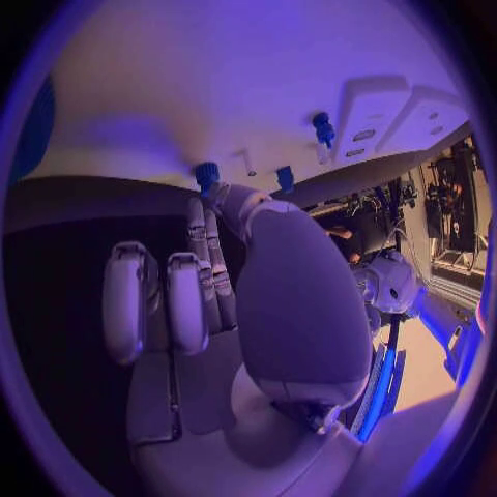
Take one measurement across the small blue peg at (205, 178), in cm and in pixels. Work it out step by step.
Real size ≈ 2.1 cm
Opposite edges: (196, 182), (219, 174)
Apparent size = sqrt((219 - 196)^2 + (182 - 174)^2) = 24 px
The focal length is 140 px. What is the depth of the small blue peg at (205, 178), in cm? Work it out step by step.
Distance = focal length * real size / apparent size = 140 * 2.1 / 24 = 12.2 cm
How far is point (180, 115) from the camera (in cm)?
5.9
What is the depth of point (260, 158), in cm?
13.1
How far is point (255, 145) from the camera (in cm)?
10.7
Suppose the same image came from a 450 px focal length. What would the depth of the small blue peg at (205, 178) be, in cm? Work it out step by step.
Distance = focal length * real size / apparent size = 450 * 2.1 / 24 = 39.4 cm
